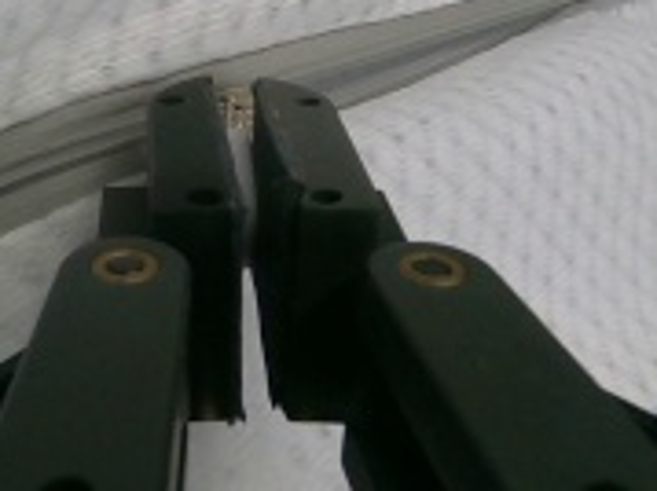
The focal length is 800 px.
Looking through the camera, the point at column 541, row 280 is about 16.3 centimetres away.
Looking through the camera, the point at column 478, row 82 is about 16.3 centimetres away.
Looking through the camera, the point at column 478, row 221 is about 15.1 centimetres away.
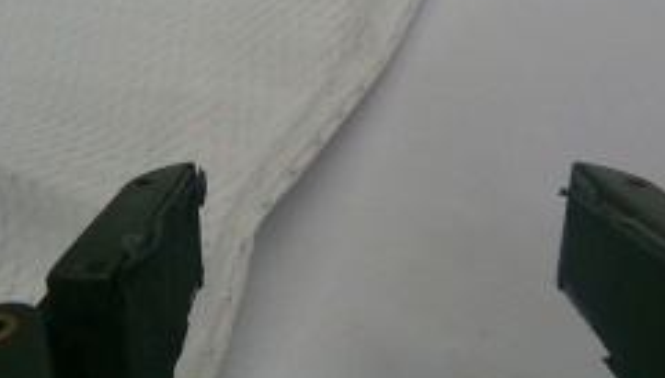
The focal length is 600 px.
Looking through the camera, the point at column 230, row 249 is about 17.1 centimetres away.
Looking through the camera, the point at column 263, row 67 is about 20.6 centimetres away.
Looking through the camera, the point at column 260, row 249 is about 17.1 centimetres away.
